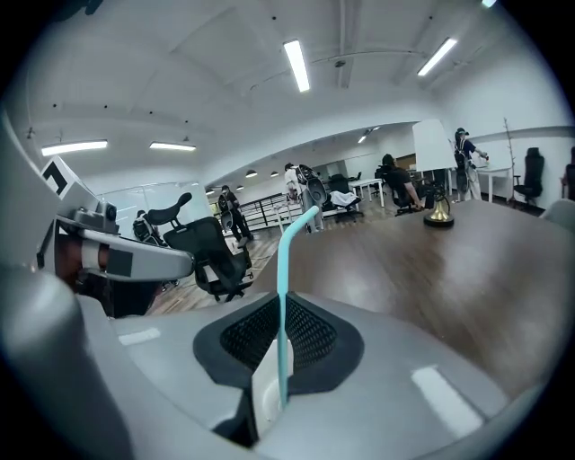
farther from camera: the spot at pixel (322,335) than the spot at pixel (384,145)? Yes or no?
No
Depth estimate for the spot at pixel (385,204), please. Answer in m. Answer in a sentence.
The camera depth at the spot at pixel (385,204) is 3.03 meters.
What's the range from the camera to the spot at pixel (364,305), in m? Answer in a sentence.
From the viewpoint of this photo, the spot at pixel (364,305) is 0.21 meters away.
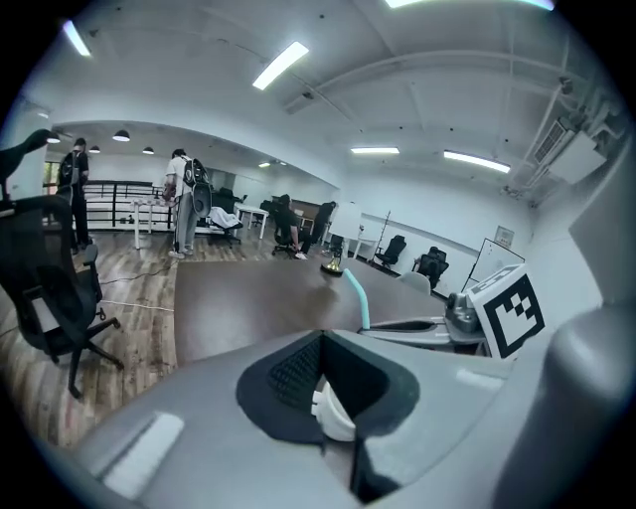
farther from camera: the spot at pixel (390,145) than the spot at pixel (375,123)? Yes or no?
Yes
Depth estimate for the spot at pixel (423,242), please. Answer in m. Answer in a sentence.
The camera depth at the spot at pixel (423,242) is 3.32 meters.
What's the range from the camera to the spot at pixel (440,177), in m? Answer in a sentence.
From the viewpoint of this photo, the spot at pixel (440,177) is 2.85 meters away.
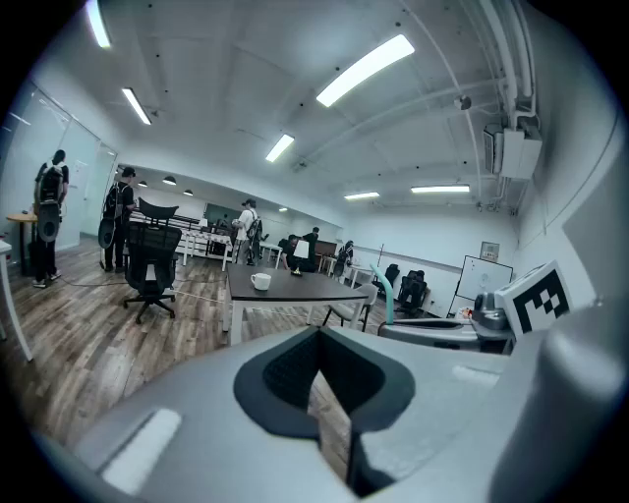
farther from camera: the spot at pixel (206,313) than the spot at pixel (378,284)? Yes or no?
No
Depth estimate for the spot at pixel (320,161), please. Answer in m. Answer in a sentence.
The camera depth at the spot at pixel (320,161) is 3.54 meters.
What's the range from the camera to the spot at pixel (445,222), in m? Answer in a sentence.
From the viewpoint of this photo, the spot at pixel (445,222) is 3.07 meters away.
